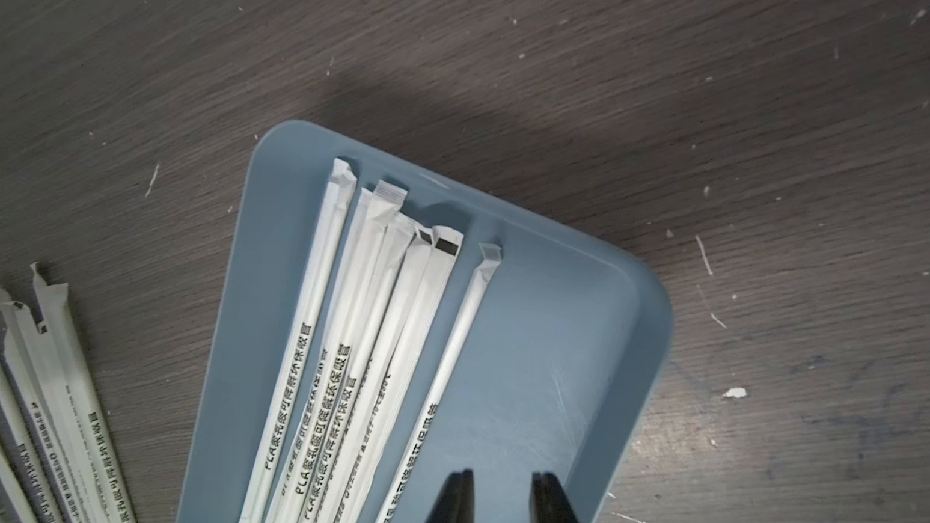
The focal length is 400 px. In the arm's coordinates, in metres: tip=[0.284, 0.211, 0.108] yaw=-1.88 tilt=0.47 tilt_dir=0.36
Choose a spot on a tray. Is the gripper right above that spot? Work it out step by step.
Tray: at (568, 344)
Going straight down, the gripper lands at: (578, 360)
Offset right in the image ~ -0.005 m
Offset up in the image ~ 0.007 m
Image right, in the arm's axes = (cos(yaw), sin(yaw)) = (cos(-1.88), sin(-1.88)) = (-0.304, -0.953)
Image up, in the arm's axes = (-sin(yaw), cos(yaw)) = (0.953, -0.304)
Move = offset right * image right + offset up * image up = -0.005 * (-0.304, -0.953) + 0.007 * (0.953, -0.304) = (0.008, 0.003) m
Goal = tip + move = (0.284, 0.211) + (0.008, 0.003) = (0.292, 0.214) m
Length of the move = sqrt(0.008**2 + 0.003**2) = 0.009 m
Lined up (within 0.02 m)? 0.009 < 0.02, so yes
